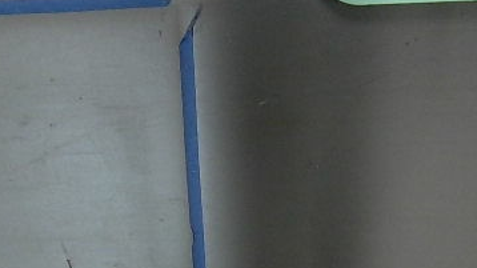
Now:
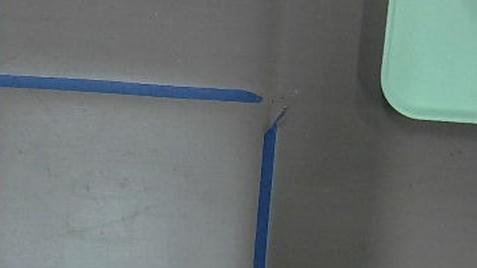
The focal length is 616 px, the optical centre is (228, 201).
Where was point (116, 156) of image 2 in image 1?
[10, 91]
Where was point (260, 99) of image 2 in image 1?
[168, 1]
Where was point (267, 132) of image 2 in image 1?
[182, 41]
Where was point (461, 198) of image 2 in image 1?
[422, 94]
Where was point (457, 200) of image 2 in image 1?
[417, 98]
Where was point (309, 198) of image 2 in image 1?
[242, 114]
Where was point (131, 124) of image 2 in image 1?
[19, 50]
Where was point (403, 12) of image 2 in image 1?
out of view
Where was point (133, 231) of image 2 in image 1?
[46, 174]
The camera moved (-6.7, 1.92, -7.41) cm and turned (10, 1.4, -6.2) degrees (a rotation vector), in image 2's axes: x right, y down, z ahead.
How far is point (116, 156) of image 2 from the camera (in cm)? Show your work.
Match in image 1: (10, 91)
Lens distortion: small
With the camera's turn undone = (10, 91) rotated by (-10, -1.4, 6.2) degrees = (5, 176)
Disparity in x = 5 − 116 = -111 px
Pixels from centre = 5 − 228 = -223 px
Depth = (focal length × move right − pixels from centre × move ahead) / disparity = (616 × (-6.7) − (-223) × (-7.41)) / (-111) = (-4127.2 − 1652.43) / (-111) = -5779.63 / (-111) = 52.1 cm
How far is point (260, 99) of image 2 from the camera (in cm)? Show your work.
Match in image 1: (168, 1)
Lens distortion: small
With the camera's turn undone = (168, 1) rotated by (-10, -1.4, 6.2) degrees = (171, 108)
Disparity in x = 171 − 260 = -89 px
Pixels from centre = 171 − 228 = -57 px
Depth = (focal length × move right − pixels from centre × move ahead) / disparity = (616 × (-6.7) − (-57) × (-7.41)) / (-89) = (-4127.2 − 422.37) / (-89) = -4549.57 / (-89) = 51.1 cm
